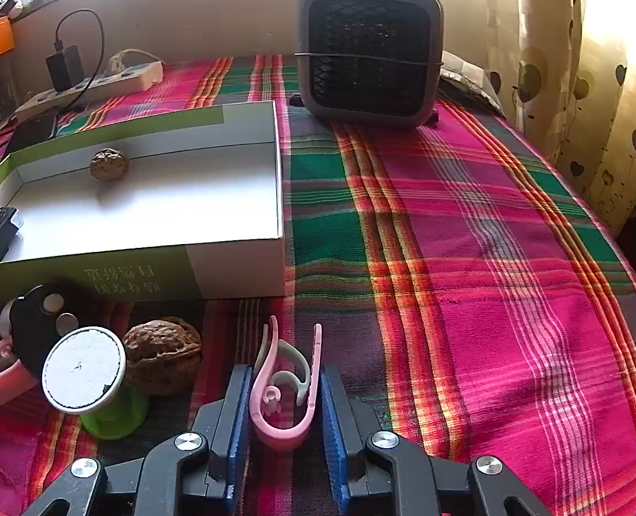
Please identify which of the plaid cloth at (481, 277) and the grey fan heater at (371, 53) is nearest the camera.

the plaid cloth

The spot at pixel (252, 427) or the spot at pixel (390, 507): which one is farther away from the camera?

the spot at pixel (252, 427)

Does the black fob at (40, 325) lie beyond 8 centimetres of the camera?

yes

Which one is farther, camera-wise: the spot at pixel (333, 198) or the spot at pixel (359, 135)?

the spot at pixel (359, 135)

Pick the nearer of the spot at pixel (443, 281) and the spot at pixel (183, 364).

the spot at pixel (183, 364)

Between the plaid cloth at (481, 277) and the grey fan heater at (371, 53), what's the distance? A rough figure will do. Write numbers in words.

nineteen centimetres

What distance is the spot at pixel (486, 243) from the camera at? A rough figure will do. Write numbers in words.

nineteen centimetres

